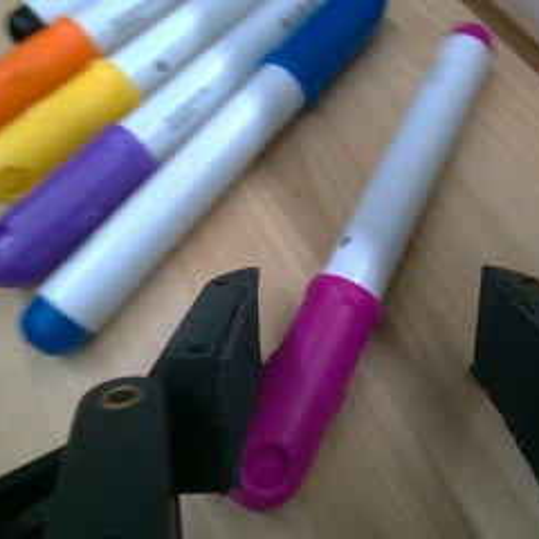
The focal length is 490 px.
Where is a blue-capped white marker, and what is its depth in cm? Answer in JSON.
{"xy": [90, 284], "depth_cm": 10.7}
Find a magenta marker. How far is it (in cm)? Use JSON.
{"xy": [308, 367], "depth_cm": 9.7}
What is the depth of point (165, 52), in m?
0.136
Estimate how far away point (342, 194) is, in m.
0.130
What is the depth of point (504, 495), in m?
0.099
